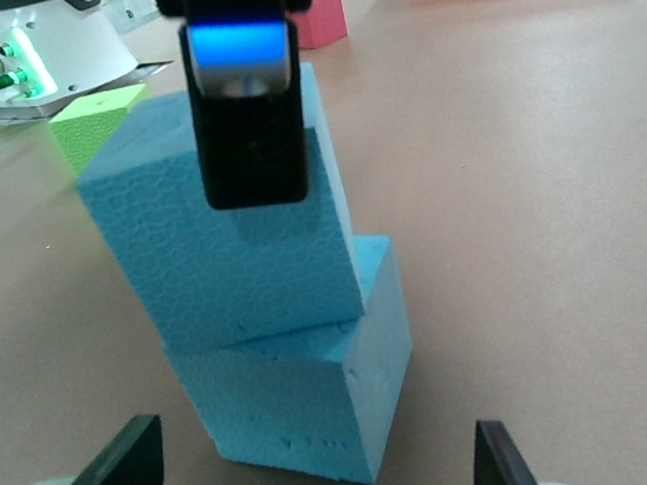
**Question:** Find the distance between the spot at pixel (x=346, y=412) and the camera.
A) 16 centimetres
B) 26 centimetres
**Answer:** A) 16 centimetres

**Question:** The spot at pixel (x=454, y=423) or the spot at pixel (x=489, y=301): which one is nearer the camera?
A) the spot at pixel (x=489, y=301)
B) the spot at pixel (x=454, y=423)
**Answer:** B) the spot at pixel (x=454, y=423)

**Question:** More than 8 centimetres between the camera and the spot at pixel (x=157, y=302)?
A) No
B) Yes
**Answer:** B) Yes

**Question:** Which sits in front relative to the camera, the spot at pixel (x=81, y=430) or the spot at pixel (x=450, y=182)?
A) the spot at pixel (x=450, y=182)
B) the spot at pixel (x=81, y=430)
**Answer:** B) the spot at pixel (x=81, y=430)

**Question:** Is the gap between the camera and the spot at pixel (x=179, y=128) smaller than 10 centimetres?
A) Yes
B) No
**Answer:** B) No

